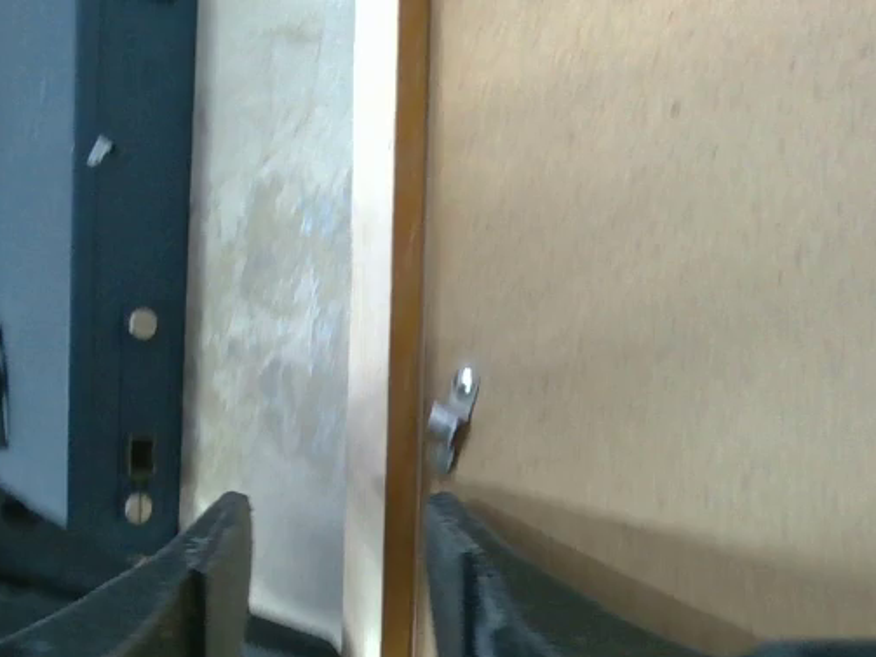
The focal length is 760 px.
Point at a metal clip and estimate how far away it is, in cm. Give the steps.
Pixel: (448, 413)
Edge pixels: (433, 462), (468, 366)
Size in pixels = sqrt((468 - 433)^2 + (462 - 366)^2) = 102 px
Physical size: about 2.1 cm
Depth = focal length * physical size / size in pixels = 760 * 2.1 / 102 = 15.6 cm
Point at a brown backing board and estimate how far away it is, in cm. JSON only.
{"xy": [749, 216], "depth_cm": 10.3}
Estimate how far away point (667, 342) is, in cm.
11.3
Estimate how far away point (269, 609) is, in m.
0.239
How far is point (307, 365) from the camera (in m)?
0.217
